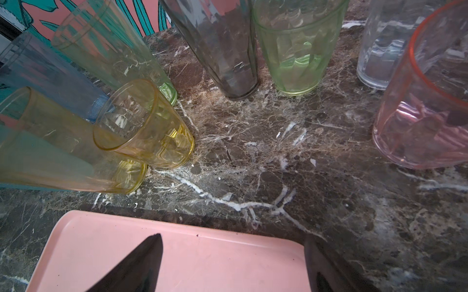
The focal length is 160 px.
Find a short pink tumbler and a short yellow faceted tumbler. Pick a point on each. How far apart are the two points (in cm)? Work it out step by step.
Short pink tumbler: pixel (420, 134), depth ≈ 10.6 cm
Short yellow faceted tumbler: pixel (140, 136), depth ≈ 15.5 cm
Gap across the image ≈ 20.8 cm
Depth gap = 15.5 − 10.6 = 4.9 cm
Straight-line distance = √(gap across the image² + depth gap²) = √(20.8² + 4.9²) = 21.4 cm
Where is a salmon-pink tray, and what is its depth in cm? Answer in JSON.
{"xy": [212, 260], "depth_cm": 17.2}
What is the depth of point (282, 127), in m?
0.205
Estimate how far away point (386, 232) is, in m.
0.138
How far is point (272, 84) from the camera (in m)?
0.235
